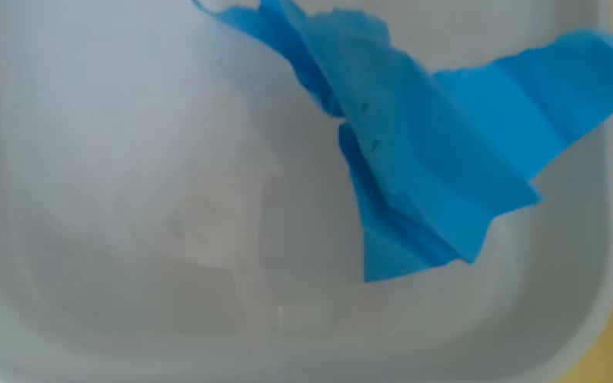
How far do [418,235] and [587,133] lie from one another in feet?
0.117

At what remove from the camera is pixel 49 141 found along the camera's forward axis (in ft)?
0.322

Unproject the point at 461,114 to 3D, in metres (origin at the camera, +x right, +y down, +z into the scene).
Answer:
(0.031, -0.013, 0.114)

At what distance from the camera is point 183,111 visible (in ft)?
0.345

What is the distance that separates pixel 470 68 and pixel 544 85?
1.5 cm

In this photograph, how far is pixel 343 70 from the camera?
0.114m

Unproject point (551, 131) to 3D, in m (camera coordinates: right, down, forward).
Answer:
(0.049, -0.010, 0.113)

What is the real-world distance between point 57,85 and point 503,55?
0.090 metres

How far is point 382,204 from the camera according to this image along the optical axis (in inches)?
4.35

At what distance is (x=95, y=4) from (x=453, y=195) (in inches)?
3.12

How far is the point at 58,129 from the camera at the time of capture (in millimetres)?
99

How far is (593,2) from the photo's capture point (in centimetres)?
11.3

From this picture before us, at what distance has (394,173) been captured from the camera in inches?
4.40

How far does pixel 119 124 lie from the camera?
0.334 ft

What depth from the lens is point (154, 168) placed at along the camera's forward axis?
0.102 meters

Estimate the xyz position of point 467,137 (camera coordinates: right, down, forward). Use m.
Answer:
(0.033, -0.009, 0.114)
